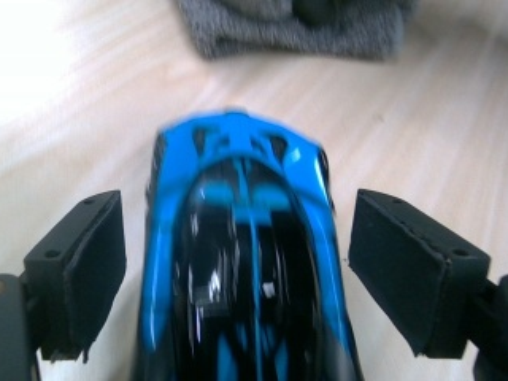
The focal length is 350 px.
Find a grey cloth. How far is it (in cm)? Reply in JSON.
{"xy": [234, 29], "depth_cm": 19.4}
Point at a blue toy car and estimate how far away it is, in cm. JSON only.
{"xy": [245, 321], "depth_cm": 7.2}
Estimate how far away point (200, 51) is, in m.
0.196
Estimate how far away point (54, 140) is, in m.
0.155
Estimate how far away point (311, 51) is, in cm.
20.6
